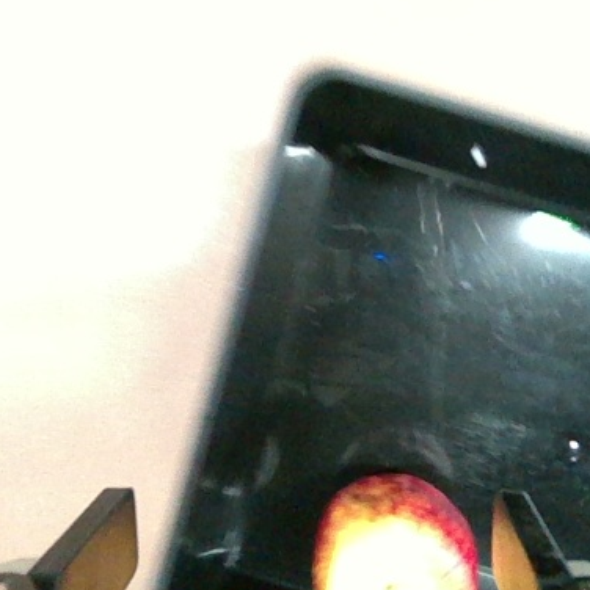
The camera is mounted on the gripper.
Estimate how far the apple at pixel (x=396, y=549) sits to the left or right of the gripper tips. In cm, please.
2.7 centimetres right.
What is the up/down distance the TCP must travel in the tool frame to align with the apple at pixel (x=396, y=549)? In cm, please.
4.5 centimetres down.
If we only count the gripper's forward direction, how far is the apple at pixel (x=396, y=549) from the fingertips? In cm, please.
7.1 centimetres.
